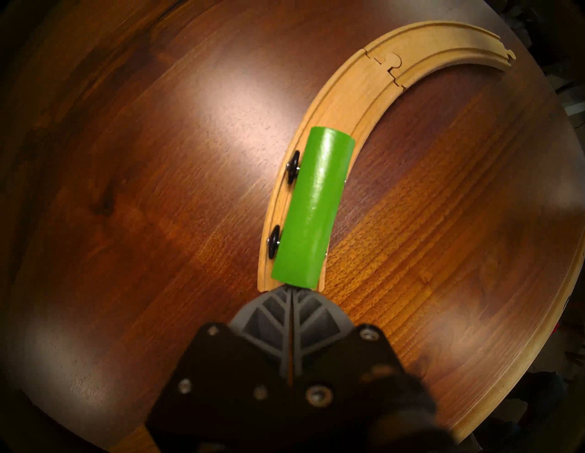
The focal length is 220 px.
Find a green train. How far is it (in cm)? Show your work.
Location: (311, 205)
Edges: (287, 283), (328, 128)
Apparent span = sqrt((328 - 287)^2 + (283 - 128)^2) = 160 px
Actual span: about 8.3 cm
Distance = focal length * actual span / apparent span = 220 * 8.3 / 160 = 11.4 cm
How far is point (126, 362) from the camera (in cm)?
13.7
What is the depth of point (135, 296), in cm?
13.6
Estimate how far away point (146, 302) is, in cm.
13.7
